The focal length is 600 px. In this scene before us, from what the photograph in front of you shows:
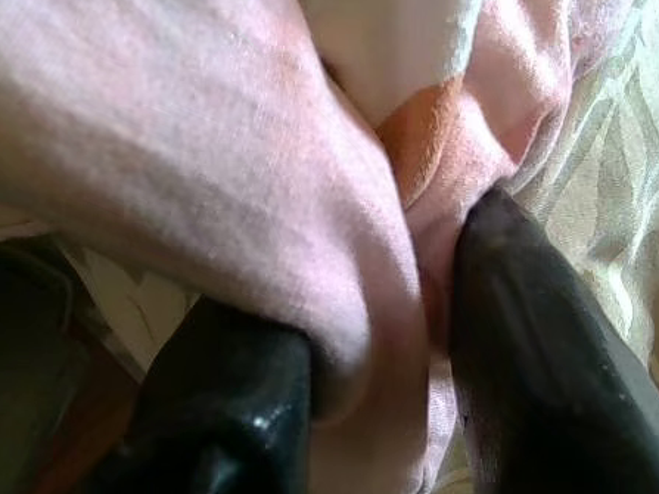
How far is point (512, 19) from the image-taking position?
0.248 ft

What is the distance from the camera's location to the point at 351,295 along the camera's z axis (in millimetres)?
67

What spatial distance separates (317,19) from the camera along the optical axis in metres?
0.068

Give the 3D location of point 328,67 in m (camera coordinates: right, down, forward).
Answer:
(0.000, -0.021, 0.070)

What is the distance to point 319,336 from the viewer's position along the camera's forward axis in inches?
2.49

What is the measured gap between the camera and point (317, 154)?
63 millimetres

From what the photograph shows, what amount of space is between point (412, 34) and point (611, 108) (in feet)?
0.265

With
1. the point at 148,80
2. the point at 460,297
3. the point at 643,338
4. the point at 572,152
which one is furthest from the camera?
the point at 643,338

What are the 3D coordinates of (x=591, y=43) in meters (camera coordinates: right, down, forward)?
(0.045, -0.035, 0.098)

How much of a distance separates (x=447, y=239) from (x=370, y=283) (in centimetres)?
1.5

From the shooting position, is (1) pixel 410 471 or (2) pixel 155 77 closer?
(2) pixel 155 77

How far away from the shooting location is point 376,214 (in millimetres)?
68

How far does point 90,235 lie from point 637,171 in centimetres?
12.8

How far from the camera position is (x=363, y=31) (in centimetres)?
6.8

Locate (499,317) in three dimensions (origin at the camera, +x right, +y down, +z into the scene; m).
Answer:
(0.018, 0.008, 0.063)

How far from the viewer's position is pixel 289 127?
0.061 meters

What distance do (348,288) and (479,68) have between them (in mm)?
36

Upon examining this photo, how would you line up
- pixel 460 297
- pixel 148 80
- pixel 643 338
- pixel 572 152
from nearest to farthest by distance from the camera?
pixel 148 80 < pixel 460 297 < pixel 572 152 < pixel 643 338

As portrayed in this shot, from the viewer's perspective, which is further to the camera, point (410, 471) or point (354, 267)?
point (410, 471)

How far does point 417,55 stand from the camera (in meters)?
0.070

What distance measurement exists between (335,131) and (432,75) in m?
0.015

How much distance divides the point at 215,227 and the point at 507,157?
4.8 cm

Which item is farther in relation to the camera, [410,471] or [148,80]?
[410,471]
